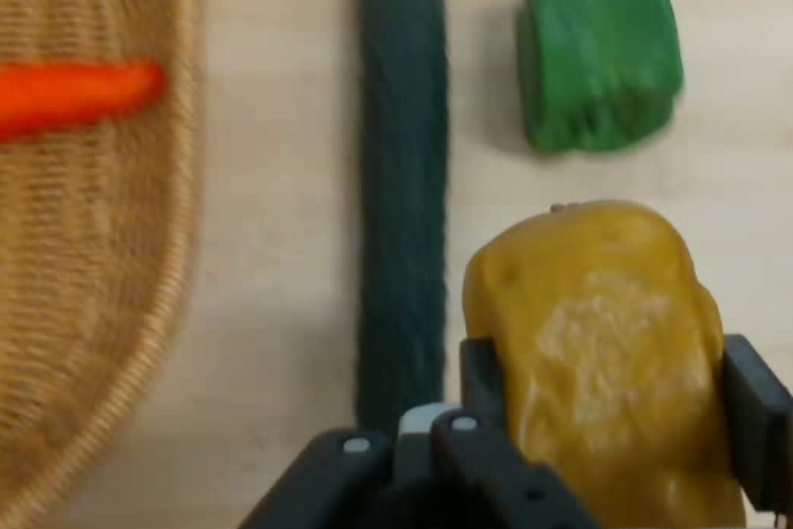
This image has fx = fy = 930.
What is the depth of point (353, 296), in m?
0.402
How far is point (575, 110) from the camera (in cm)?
38.6
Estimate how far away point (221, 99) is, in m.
0.427
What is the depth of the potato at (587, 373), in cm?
18.3
